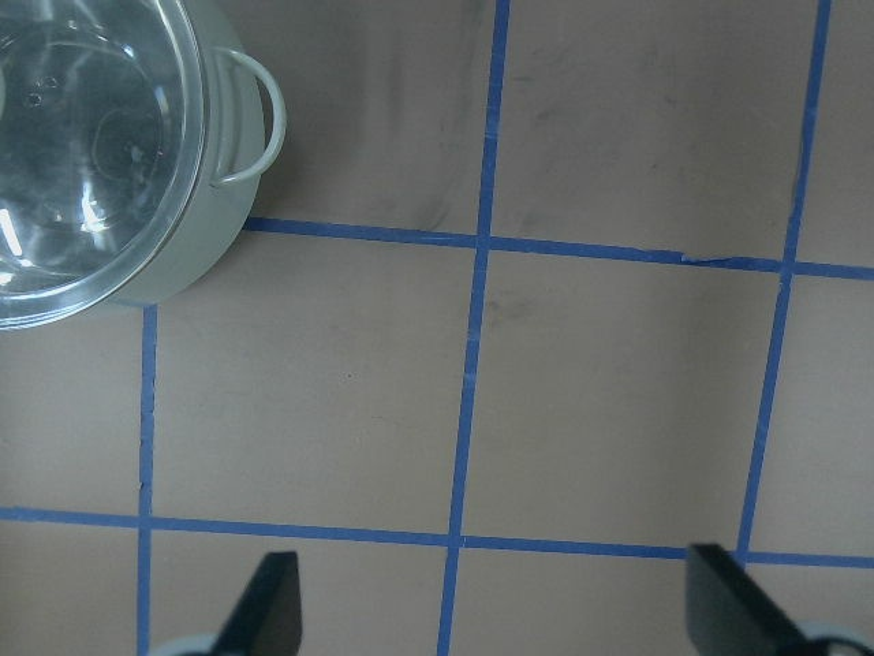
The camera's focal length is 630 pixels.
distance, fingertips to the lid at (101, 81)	40.1 centimetres
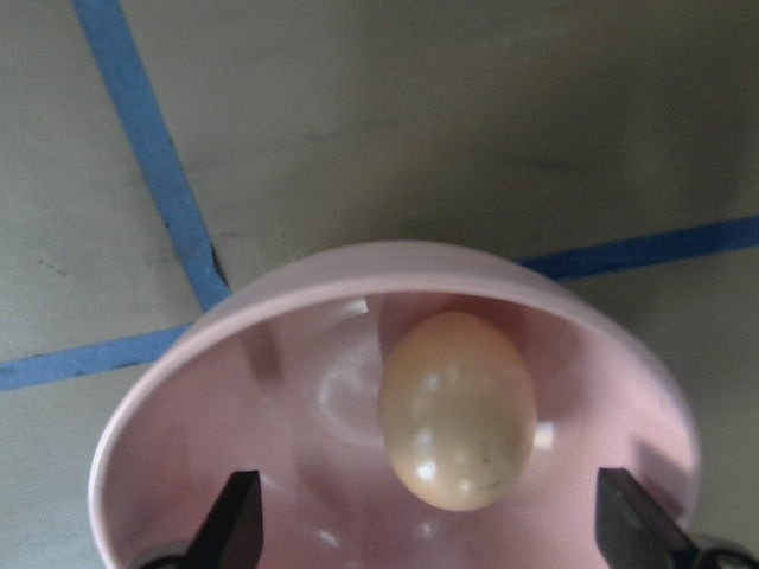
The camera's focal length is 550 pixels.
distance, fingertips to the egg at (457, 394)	3.9 centimetres
